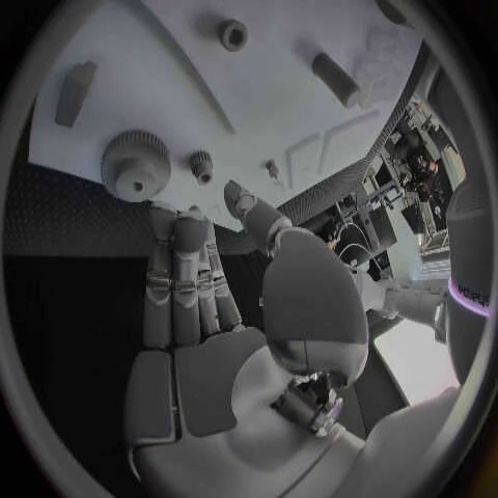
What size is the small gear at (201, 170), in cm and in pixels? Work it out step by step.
True size ≈ 2.8 cm
Edge pixels: (201, 150), (201, 184)
Size in pixels = 184 - 150 = 34 px
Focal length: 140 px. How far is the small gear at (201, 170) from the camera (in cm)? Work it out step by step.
Depth = focal length * true size / size in pixels = 140 * 2.8 / 34 = 11.5 cm
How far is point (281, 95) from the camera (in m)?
0.088
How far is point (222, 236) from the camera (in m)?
0.360
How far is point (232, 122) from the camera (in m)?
0.099
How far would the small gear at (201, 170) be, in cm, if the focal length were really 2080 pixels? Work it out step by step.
Depth = focal length * true size / size in pixels = 2080 * 2.8 / 34 = 171.3 cm
